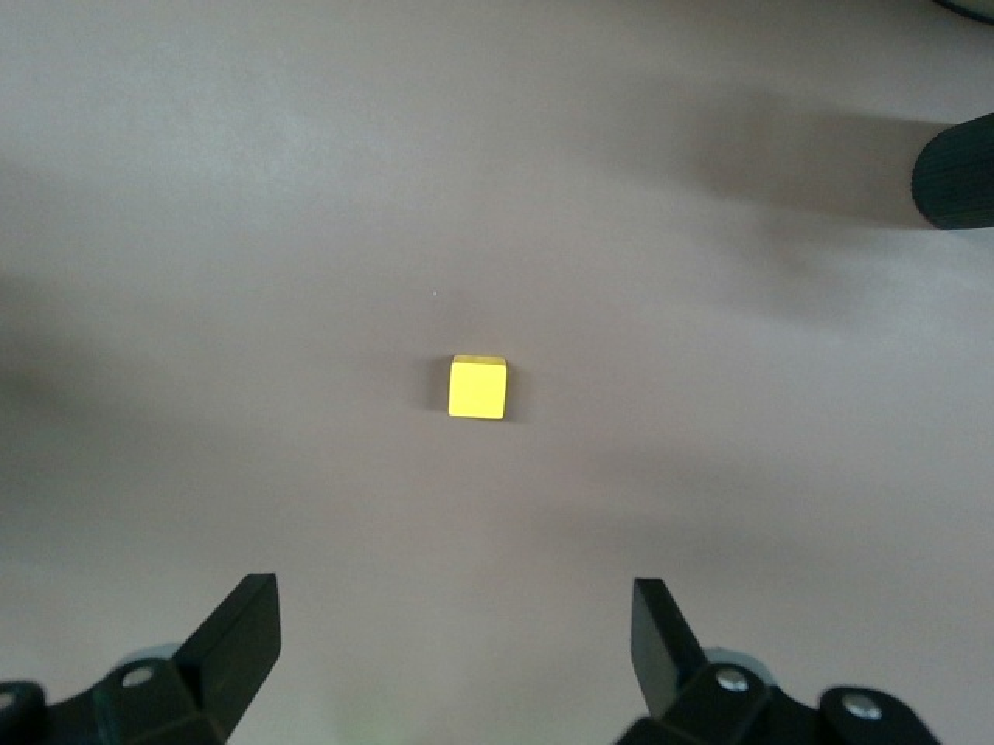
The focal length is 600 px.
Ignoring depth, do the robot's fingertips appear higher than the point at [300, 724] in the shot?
yes

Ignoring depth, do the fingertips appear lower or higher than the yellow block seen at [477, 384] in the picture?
lower

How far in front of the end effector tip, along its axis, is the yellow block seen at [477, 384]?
37.7 cm

